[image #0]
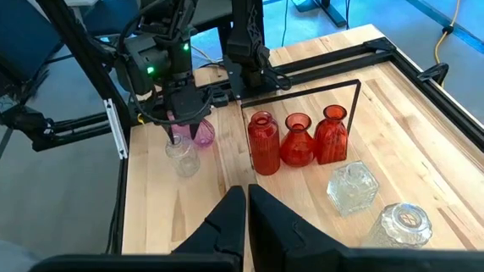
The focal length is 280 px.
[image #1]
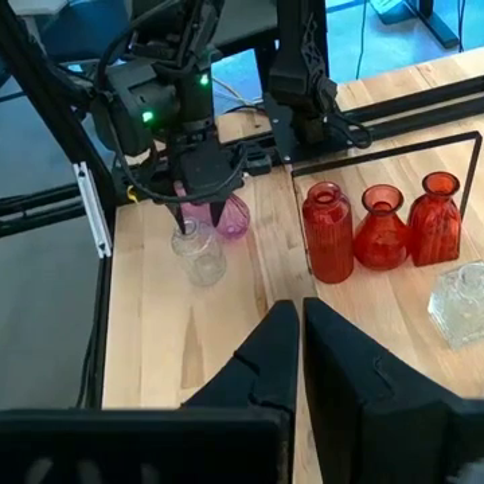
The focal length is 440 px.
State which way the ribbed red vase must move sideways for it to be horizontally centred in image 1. left
